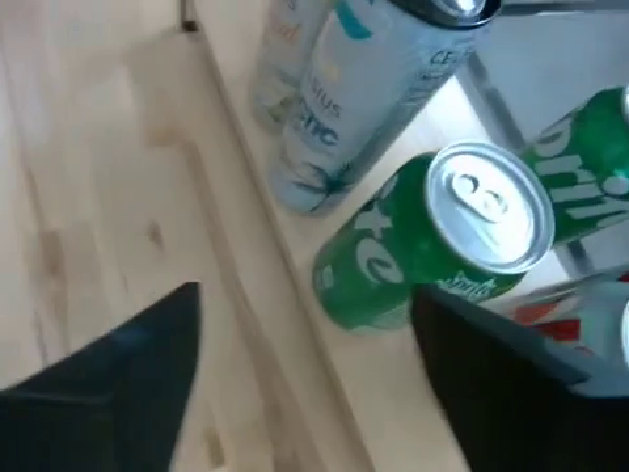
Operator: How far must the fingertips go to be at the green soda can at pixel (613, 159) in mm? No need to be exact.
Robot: 184 millimetres
